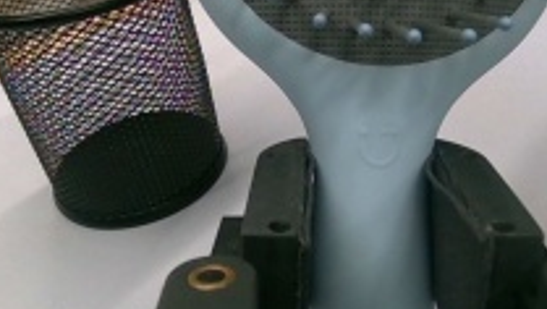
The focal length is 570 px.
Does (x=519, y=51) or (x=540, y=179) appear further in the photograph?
(x=519, y=51)

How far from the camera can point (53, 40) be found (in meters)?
0.20

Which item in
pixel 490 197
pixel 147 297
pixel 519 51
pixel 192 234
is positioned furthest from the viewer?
pixel 519 51

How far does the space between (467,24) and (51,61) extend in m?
0.16

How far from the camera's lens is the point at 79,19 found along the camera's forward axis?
0.643 ft

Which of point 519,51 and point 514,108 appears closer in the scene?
point 514,108

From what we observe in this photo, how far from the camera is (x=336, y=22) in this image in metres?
0.09

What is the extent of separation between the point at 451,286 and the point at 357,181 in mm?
22

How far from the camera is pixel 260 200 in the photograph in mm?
84

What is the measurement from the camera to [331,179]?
9.3 centimetres

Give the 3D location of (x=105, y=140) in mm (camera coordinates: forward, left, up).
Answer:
(227, 65, 6)

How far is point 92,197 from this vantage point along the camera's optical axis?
24.4 centimetres

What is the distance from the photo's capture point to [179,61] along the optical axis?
0.746 feet

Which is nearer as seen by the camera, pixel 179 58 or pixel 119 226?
pixel 179 58

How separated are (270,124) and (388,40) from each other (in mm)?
209

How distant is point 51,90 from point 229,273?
165mm

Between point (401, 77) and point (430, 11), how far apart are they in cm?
1.1

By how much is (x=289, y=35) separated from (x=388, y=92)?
0.060 feet

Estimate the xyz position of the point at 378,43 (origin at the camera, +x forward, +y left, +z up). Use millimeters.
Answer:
(89, -17, 18)

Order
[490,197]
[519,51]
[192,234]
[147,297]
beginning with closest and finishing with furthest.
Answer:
[490,197], [147,297], [192,234], [519,51]

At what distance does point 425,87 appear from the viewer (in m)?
0.09

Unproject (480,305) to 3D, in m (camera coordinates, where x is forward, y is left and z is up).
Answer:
(0.073, -0.027, -0.020)

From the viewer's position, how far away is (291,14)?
0.292 ft
